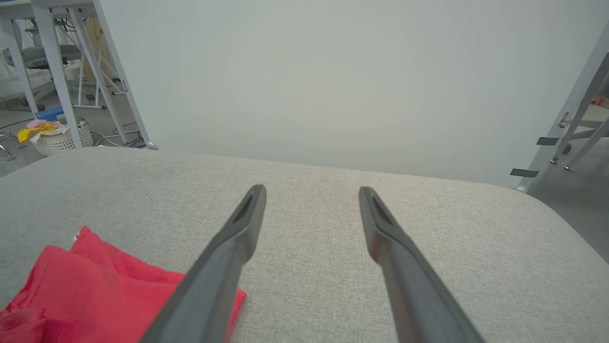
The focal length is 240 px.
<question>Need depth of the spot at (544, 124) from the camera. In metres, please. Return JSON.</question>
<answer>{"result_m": 0.522}</answer>
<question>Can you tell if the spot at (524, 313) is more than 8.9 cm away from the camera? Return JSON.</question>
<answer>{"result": true}</answer>
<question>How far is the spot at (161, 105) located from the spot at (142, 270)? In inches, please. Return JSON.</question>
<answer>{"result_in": 26.1}</answer>
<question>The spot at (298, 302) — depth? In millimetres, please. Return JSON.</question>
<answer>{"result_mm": 229}</answer>
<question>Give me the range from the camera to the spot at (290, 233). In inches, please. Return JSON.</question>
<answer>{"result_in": 11.9}</answer>
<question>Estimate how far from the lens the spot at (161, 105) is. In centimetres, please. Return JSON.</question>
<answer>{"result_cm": 74.8}</answer>
